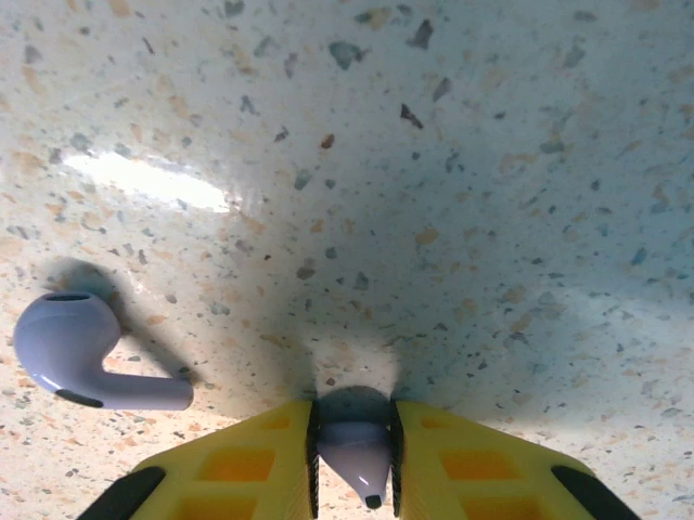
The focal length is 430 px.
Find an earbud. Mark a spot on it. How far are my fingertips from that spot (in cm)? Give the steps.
Where the fingertips would meet: pixel (354, 421), depth ≈ 9.3 cm
Earbud: pixel (66, 333), depth ≈ 6.9 cm
Forward = object depth - fingertip depth = 6.9 - 9.3 = -2.4 cm
Right of the fingertips ≈ -4.7 cm
Down from the fingertips ≈ -2.3 cm
Straight-line distance = √(forward² + right² + down²) = √((-2.4)² + (-4.7)² + (-2.3)²) = 5.8 cm
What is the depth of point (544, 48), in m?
0.053
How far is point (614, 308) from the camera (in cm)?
7.5
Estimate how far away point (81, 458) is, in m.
0.104
